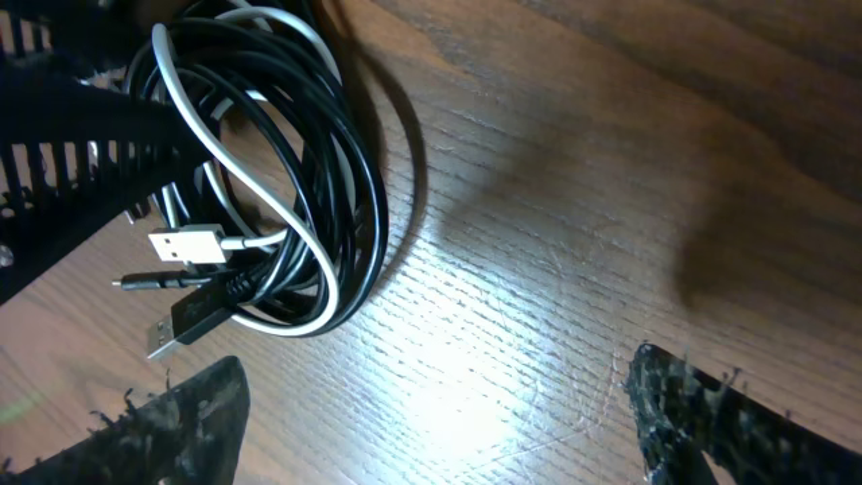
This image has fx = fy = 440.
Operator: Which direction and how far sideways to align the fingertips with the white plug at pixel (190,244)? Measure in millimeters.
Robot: 82 mm to the left
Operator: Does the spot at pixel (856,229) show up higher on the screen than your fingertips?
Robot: yes
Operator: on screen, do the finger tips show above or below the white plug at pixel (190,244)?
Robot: below
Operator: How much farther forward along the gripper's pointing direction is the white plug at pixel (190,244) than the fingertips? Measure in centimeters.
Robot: ~6 cm
